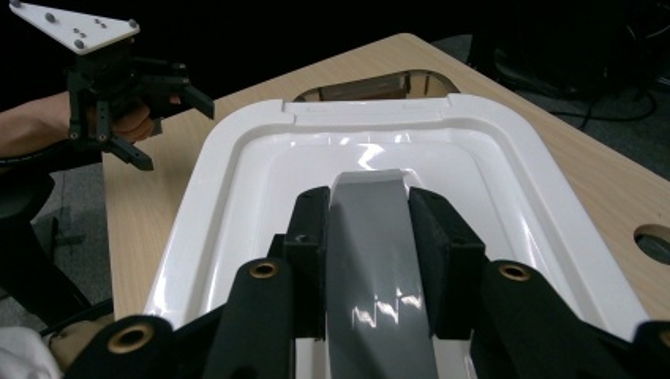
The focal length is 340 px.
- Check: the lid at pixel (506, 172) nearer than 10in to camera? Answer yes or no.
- yes
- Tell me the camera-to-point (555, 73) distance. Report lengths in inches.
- About 61.6in.
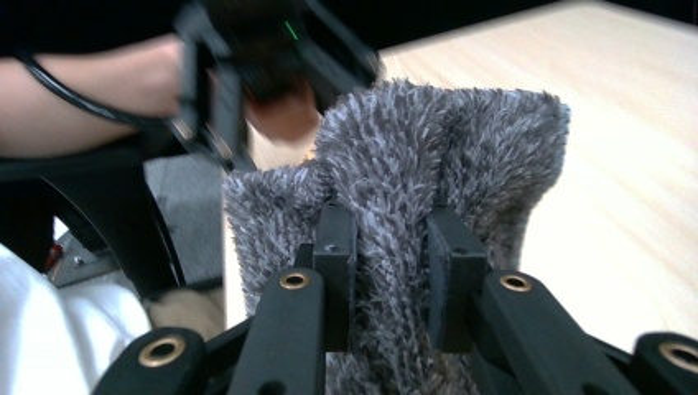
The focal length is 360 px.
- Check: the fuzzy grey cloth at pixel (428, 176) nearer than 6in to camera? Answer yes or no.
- yes
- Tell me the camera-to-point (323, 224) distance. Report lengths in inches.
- About 3.2in.
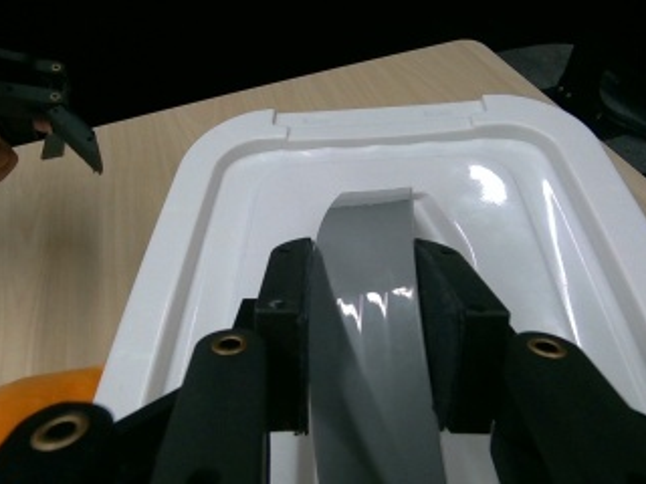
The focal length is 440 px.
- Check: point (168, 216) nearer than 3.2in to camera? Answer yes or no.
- no
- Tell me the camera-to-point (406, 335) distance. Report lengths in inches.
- About 3.3in.
